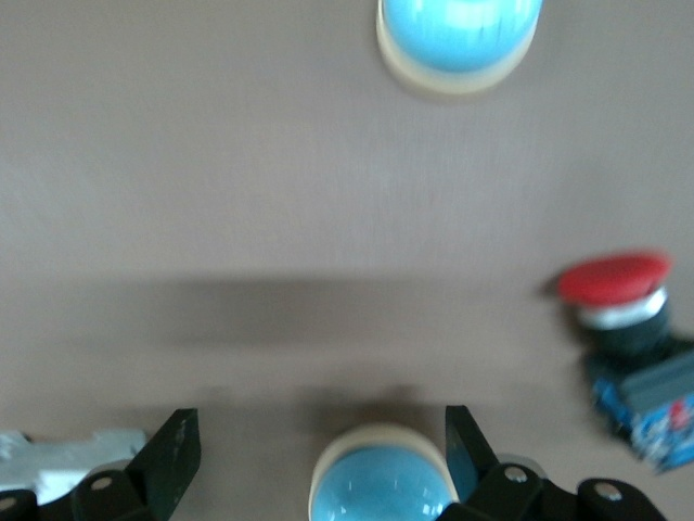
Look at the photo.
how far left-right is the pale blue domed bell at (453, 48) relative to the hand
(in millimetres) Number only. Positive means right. 48
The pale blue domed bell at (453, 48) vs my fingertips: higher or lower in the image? higher
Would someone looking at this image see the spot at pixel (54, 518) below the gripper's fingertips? yes
